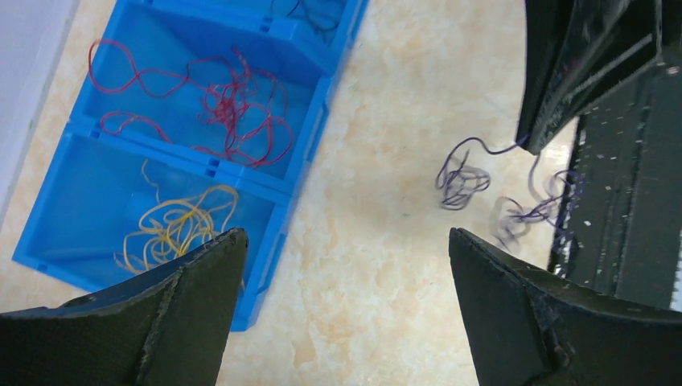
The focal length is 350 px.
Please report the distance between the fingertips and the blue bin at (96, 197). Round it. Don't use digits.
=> thirty-eight centimetres
